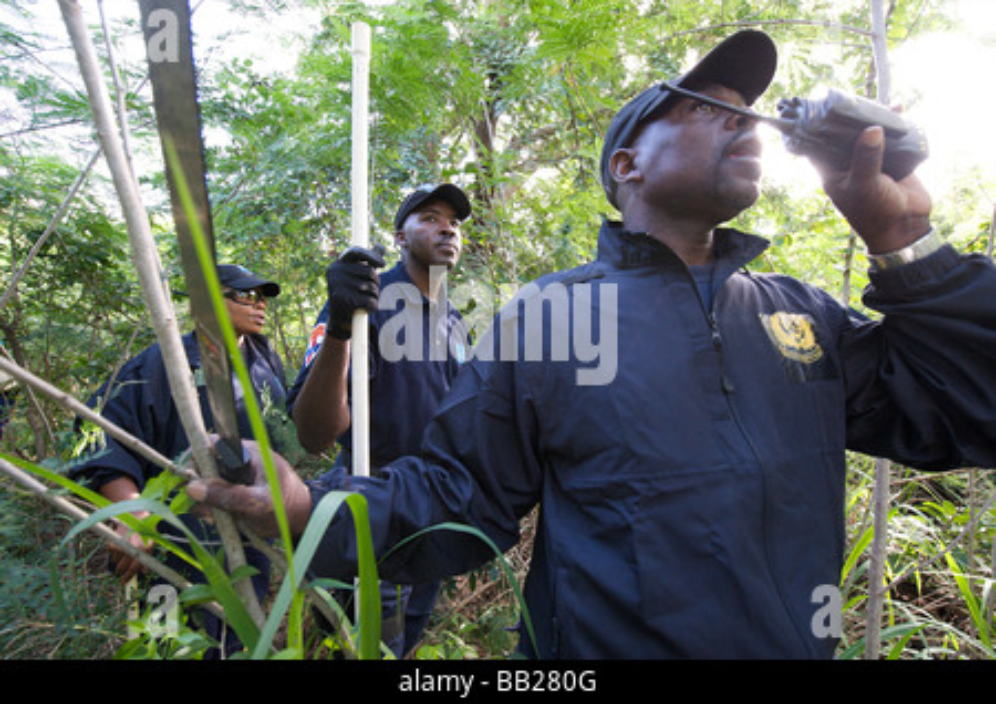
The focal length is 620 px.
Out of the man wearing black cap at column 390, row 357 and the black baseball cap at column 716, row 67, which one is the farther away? the man wearing black cap
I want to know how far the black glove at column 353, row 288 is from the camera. 0.982 metres
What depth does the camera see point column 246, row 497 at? 0.580 metres
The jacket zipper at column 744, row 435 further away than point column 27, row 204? no
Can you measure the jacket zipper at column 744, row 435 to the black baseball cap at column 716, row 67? 0.542 metres
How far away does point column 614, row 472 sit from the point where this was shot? 0.754 metres
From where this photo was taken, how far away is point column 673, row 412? 0.770 metres
